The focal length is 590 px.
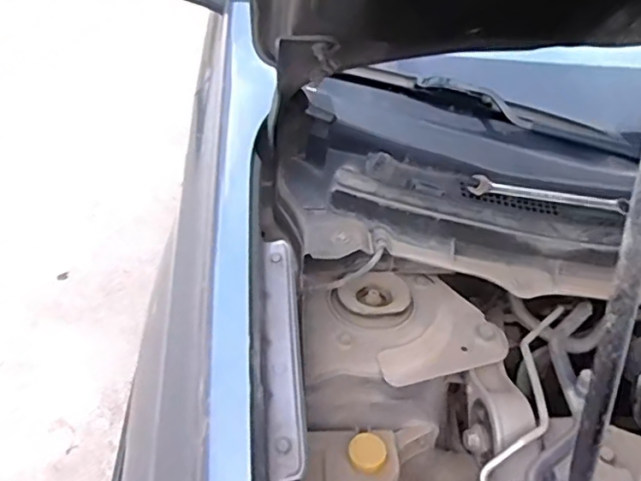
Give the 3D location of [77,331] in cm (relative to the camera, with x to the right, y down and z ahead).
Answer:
(-66.0, 24.7, 157.8)

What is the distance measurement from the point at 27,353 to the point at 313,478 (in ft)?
3.943

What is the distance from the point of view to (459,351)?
639 mm

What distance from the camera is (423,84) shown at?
701mm

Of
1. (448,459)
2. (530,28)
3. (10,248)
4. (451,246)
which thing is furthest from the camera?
(10,248)

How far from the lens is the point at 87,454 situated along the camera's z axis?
1.324 m

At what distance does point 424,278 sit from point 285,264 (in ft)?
0.708

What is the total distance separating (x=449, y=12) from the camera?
0.450 meters

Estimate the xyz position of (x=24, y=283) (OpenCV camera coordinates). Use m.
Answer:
(-0.842, 0.123, 1.650)

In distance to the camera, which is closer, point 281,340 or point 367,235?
point 281,340

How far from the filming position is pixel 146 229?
189.5cm

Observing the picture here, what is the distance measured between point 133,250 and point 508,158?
1.405 m

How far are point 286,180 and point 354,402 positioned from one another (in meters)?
0.261

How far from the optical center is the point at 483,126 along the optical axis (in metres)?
0.739

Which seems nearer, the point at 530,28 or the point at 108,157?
the point at 530,28

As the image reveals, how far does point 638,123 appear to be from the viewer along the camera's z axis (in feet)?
2.391

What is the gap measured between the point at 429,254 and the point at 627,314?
0.457m

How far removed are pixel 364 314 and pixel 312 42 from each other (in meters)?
0.290

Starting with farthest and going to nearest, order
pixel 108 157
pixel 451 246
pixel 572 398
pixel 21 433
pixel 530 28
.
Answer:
pixel 108 157
pixel 21 433
pixel 451 246
pixel 572 398
pixel 530 28

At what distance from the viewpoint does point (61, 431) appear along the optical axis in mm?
1343

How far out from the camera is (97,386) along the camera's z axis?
1.449 m

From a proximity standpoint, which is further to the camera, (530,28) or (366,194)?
(366,194)

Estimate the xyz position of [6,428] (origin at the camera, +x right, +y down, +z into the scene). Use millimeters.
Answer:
(-722, 432, 1334)
